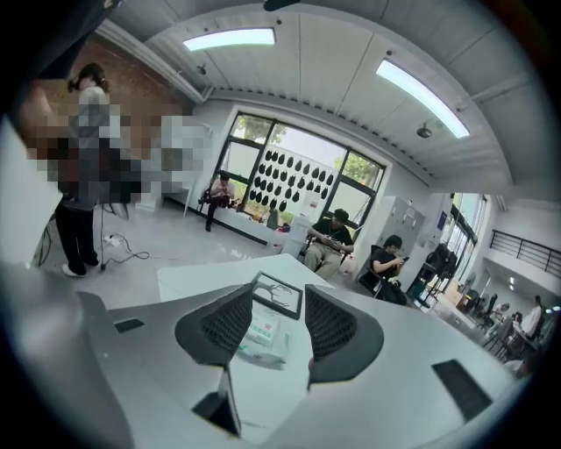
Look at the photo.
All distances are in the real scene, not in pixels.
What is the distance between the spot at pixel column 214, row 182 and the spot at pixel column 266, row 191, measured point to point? 1.09 m
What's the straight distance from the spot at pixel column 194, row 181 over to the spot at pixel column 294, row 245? 2.56 m
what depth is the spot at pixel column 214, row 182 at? 2.45 m
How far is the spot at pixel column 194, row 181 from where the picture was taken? 2.59 m
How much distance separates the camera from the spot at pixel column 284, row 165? 2.66 m
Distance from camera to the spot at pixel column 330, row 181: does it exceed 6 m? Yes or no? no
